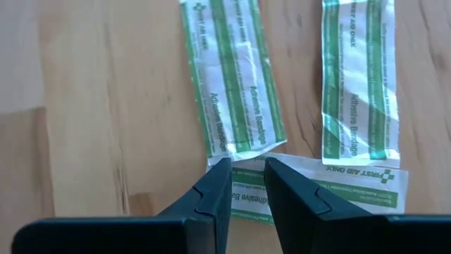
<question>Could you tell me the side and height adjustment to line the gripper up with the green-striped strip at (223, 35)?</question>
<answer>14 millimeters left and 58 millimeters up, then it's aligned.</answer>
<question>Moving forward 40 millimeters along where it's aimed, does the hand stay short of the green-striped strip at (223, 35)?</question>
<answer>No</answer>
